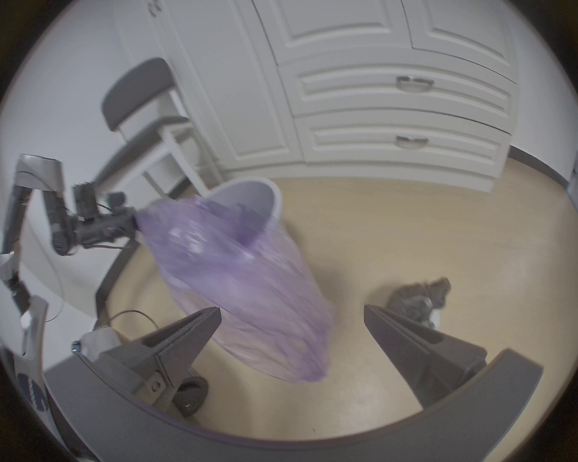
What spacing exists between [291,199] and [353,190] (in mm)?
236

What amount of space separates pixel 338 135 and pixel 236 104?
41.2cm

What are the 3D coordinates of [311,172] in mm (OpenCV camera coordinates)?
(100, -256, 651)

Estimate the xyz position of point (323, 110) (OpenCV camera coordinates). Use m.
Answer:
(0.112, -0.393, 0.421)

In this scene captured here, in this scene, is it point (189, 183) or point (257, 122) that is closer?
point (257, 122)

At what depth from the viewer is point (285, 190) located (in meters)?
0.658

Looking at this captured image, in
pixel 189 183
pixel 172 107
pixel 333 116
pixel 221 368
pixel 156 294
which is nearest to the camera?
pixel 221 368

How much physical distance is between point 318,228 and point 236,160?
1.836 feet

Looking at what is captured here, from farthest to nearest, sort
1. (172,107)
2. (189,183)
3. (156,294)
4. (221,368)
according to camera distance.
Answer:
(189,183)
(172,107)
(156,294)
(221,368)

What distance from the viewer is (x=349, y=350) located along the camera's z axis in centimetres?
25.2

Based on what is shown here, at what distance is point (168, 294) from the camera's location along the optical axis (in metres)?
0.470

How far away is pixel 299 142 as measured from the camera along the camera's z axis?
1.801 feet

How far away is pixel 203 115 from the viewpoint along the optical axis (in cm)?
55.9

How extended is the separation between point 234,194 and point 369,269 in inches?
13.98

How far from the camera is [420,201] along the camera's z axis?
42.2 centimetres

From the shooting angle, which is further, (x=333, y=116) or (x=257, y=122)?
(x=257, y=122)

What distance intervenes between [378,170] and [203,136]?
2.716 ft

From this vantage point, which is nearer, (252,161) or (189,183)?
(252,161)

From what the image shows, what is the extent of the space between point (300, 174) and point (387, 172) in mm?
363

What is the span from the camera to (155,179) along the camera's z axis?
0.856m

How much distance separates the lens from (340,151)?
517 millimetres

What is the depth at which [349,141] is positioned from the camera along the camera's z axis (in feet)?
1.559

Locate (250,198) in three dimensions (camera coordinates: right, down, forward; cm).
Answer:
(-7.8, -6.7, 30.6)
